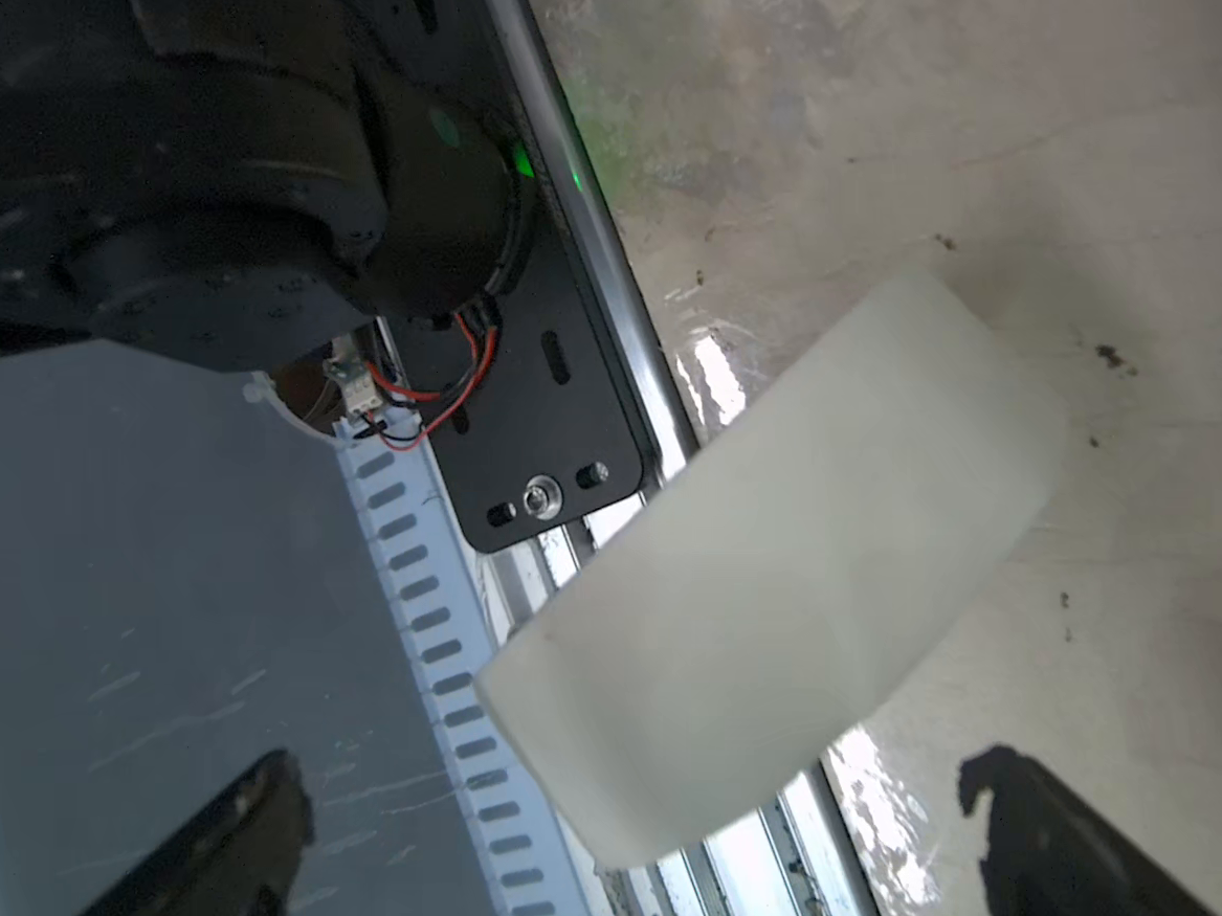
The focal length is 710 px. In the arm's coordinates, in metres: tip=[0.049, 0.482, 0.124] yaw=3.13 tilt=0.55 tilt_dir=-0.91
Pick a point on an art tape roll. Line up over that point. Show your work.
Art tape roll: pixel (794, 574)
Going straight down, the gripper lands at: (650, 803)
Offset right in the image: about 0.019 m
Offset up in the image: about 0.030 m
Image right, in the arm's axes = (cos(yaw), sin(yaw)) = (cos(3.13), sin(3.13)) = (-1.000, 0.012)
Image up, in the arm's axes = (-sin(yaw), cos(yaw)) = (-0.012, -1.000)
Move = offset right * image right + offset up * image up = 0.019 * (-1.000, 0.012) + 0.030 * (-0.012, -1.000) = (-0.019, -0.030) m
New position = tip + move = (0.049, 0.482) + (-0.019, -0.030) = (0.030, 0.452) m
Distance to move = sqrt((-0.019)^2 + (-0.030)^2) = 0.036 m
Lined up already (within 0.02 m)? 0.036 >= 0.02, so no
